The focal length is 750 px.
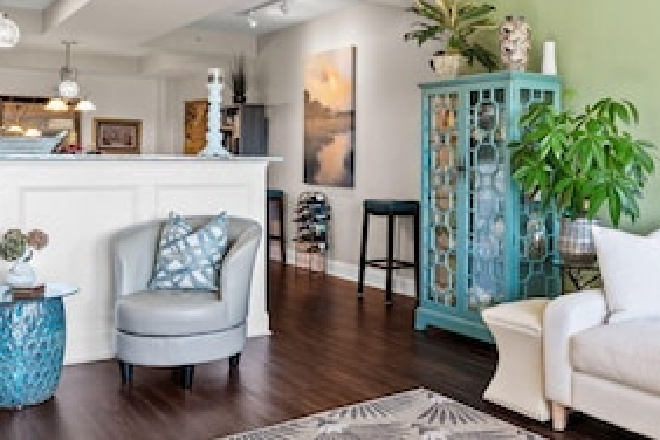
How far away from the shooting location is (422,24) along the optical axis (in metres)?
6.06

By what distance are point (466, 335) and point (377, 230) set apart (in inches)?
85.0

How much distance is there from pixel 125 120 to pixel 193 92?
1.26 meters

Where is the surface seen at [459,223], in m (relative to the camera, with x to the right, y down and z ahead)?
(0.86, 0.02, 4.82)

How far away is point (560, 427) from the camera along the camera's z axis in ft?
10.6

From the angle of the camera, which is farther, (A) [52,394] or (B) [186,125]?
(B) [186,125]

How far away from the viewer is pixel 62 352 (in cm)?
393

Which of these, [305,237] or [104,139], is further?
[104,139]

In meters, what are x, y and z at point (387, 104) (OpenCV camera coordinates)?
(0.53, -1.04, 6.61)

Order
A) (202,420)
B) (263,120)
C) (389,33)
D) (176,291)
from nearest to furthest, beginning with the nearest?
1. (202,420)
2. (176,291)
3. (389,33)
4. (263,120)

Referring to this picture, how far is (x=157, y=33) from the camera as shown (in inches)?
315

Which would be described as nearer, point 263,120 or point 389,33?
point 389,33

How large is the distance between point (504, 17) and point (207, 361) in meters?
2.93

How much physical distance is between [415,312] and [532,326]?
7.16 feet

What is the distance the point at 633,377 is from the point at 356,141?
4561 millimetres

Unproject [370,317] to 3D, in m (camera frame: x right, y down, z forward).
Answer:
(0.33, 0.70, 5.58)

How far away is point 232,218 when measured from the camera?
4555 mm

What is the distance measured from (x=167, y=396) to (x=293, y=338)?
121 centimetres

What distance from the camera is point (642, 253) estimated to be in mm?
3161

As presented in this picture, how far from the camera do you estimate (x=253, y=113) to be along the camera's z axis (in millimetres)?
8858

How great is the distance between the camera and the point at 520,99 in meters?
4.41

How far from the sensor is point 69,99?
1003cm

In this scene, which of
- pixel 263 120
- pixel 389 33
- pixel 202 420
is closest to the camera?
pixel 202 420
